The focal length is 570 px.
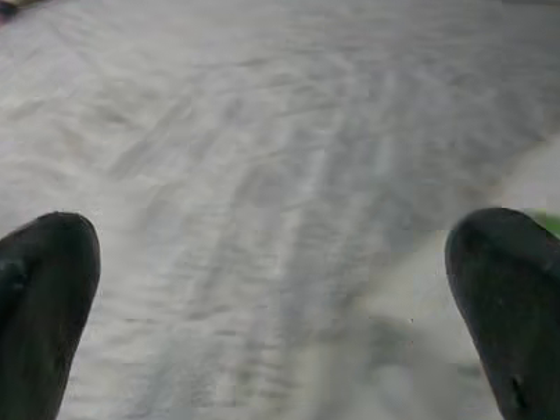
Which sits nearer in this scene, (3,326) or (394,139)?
(3,326)

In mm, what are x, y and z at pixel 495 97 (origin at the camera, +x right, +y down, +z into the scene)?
(313, -164, 849)

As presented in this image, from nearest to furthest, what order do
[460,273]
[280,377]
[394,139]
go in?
[460,273], [280,377], [394,139]

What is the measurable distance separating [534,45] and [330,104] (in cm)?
49.7

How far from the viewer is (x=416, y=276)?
350mm

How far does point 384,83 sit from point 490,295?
807mm

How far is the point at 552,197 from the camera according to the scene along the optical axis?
36.9 cm

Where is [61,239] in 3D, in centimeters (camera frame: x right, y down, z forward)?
(-3.3, 0.4, 8.4)

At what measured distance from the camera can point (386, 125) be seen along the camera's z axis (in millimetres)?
747

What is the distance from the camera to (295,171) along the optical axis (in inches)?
24.74

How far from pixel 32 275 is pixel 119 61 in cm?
85.1

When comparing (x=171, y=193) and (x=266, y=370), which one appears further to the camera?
(x=171, y=193)

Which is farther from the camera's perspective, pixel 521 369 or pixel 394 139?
pixel 394 139

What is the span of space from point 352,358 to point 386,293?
0.162 feet

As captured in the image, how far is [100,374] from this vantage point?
1.249 feet

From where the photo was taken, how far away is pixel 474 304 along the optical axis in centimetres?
9.6

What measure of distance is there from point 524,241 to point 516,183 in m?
0.347

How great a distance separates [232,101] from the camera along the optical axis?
30.20 inches

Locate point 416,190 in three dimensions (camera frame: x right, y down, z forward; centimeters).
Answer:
(14.5, -2.1, 61.9)

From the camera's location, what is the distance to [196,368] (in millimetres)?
395

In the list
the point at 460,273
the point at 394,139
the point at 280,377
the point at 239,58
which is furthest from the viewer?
the point at 239,58

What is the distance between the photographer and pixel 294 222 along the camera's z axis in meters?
0.548

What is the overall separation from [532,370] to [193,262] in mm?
423
